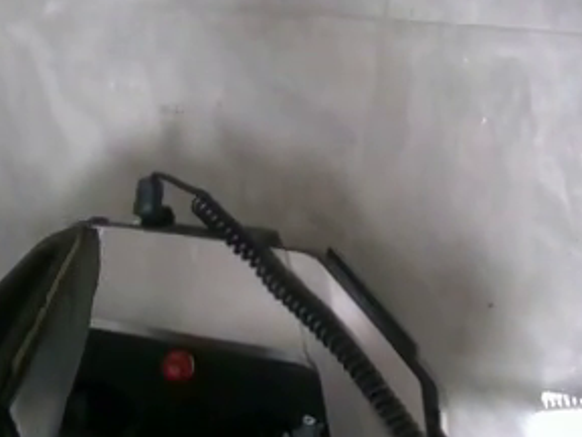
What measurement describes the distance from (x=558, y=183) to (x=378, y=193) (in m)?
0.20

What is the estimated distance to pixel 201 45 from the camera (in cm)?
84.4

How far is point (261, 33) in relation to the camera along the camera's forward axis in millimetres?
825

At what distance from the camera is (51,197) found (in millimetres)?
892

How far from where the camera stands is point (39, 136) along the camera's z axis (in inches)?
35.37

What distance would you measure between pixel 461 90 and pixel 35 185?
56.4 centimetres

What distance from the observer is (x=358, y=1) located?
2.610ft

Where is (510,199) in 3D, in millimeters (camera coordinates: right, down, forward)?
(244, -21, 733)

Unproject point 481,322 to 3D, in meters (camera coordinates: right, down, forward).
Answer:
(0.218, 0.119, 0.744)

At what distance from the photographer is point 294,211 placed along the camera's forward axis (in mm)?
796

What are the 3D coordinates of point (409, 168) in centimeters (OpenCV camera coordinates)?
(13.7, -5.6, 76.2)

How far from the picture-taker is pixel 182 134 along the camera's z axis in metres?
0.84

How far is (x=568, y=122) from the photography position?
0.72 metres

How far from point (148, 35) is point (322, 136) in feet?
0.88

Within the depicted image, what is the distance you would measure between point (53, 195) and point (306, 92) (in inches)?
14.41

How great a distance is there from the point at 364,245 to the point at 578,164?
250 millimetres

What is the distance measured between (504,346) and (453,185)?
192 millimetres

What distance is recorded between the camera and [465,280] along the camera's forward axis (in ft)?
2.45
